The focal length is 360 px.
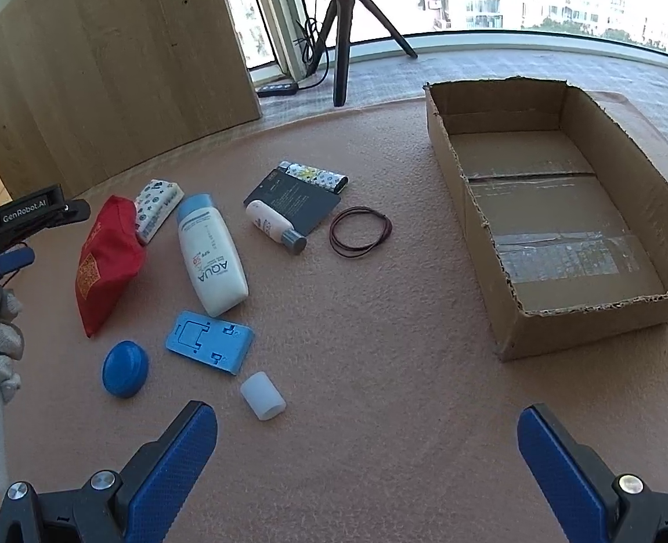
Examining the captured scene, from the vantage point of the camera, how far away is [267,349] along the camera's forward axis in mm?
252

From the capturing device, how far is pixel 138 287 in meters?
0.327

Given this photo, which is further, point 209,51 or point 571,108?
point 209,51

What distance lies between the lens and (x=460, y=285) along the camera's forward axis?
0.807ft

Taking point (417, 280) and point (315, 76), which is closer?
point (417, 280)

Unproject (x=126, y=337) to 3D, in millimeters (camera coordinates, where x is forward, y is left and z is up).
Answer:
(293, 197, -57)

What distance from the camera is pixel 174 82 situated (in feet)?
1.371

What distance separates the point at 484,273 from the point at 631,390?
135mm

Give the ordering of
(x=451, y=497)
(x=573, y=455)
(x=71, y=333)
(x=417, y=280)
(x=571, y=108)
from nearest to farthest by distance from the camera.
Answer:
1. (x=573, y=455)
2. (x=451, y=497)
3. (x=417, y=280)
4. (x=571, y=108)
5. (x=71, y=333)

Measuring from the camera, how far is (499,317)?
7.72 inches

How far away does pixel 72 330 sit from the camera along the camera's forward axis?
1.055 feet

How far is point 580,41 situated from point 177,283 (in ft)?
2.600

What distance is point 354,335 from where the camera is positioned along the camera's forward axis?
0.243 metres

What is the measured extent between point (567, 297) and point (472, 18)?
1.811 feet

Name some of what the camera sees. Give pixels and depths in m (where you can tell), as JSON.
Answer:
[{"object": "small bottle", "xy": [274, 226], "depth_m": 0.300}, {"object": "small white cap", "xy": [263, 396], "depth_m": 0.220}, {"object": "empty cardboard box", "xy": [503, 259]}, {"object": "blue phone stand", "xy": [209, 339], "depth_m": 0.261}, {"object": "dark card", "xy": [294, 201], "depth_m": 0.330}, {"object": "white AQUA bottle", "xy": [209, 256], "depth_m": 0.286}]

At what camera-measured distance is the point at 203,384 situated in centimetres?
24.7

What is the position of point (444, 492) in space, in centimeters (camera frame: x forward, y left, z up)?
(16.9, -6.1, -12.5)

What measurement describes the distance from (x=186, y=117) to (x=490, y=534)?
573 millimetres
